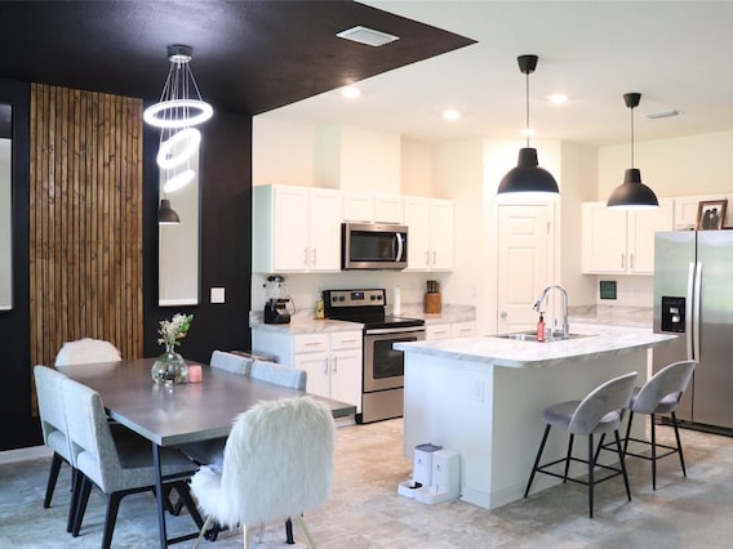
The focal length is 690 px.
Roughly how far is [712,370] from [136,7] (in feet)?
16.3

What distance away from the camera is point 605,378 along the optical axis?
467 cm

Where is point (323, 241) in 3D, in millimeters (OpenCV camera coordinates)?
(-371, -282, 5882)

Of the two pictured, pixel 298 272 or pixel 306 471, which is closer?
pixel 306 471

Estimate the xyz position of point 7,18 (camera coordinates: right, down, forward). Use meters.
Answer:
(-1.78, -1.27, 3.39)

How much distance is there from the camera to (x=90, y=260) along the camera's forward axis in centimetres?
492

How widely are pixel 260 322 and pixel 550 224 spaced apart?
2987 millimetres

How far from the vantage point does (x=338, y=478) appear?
14.1 ft

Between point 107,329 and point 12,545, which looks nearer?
point 12,545

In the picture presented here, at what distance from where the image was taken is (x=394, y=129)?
20.7 ft

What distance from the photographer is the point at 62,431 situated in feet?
11.1

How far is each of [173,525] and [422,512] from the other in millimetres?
1309

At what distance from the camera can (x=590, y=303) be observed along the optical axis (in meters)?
7.13

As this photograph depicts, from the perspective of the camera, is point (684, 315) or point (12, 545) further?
point (684, 315)

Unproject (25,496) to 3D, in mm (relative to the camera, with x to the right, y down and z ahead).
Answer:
(-1959, 1278, 3932)

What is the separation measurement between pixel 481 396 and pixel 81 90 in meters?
3.47

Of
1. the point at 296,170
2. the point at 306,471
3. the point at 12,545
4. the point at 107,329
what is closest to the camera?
the point at 306,471

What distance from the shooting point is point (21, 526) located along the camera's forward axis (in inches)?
138

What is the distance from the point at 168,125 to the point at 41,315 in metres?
1.90

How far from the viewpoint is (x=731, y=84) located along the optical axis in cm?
464

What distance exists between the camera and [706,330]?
556 cm

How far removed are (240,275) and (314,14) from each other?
2.78 m

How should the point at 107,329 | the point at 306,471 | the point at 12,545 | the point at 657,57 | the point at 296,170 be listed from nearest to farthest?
the point at 306,471 < the point at 12,545 < the point at 657,57 < the point at 107,329 < the point at 296,170
